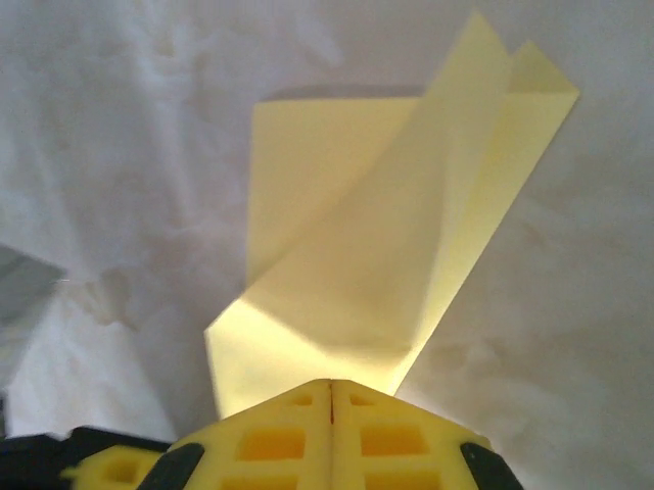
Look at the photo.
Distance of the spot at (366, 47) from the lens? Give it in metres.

Approx. 0.098 m.

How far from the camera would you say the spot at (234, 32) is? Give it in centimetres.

Approx. 12.2 cm.

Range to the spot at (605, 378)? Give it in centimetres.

Approx. 7.7 cm.

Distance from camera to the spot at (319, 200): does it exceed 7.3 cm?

Yes.

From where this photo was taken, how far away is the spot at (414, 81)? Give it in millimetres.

Approx. 92 mm.

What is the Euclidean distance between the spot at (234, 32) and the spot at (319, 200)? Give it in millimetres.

Approx. 60 mm.

